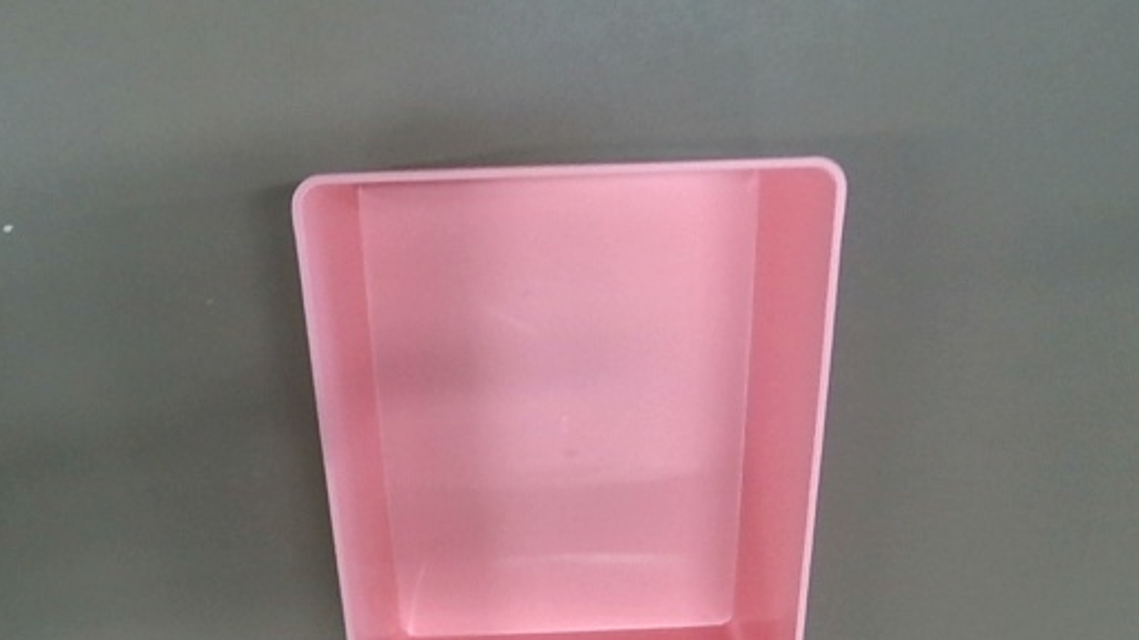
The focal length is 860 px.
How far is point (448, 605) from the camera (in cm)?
55.9
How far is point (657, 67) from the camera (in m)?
0.44
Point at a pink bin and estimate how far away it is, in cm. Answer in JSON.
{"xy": [570, 362], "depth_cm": 50.0}
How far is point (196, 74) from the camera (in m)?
0.44
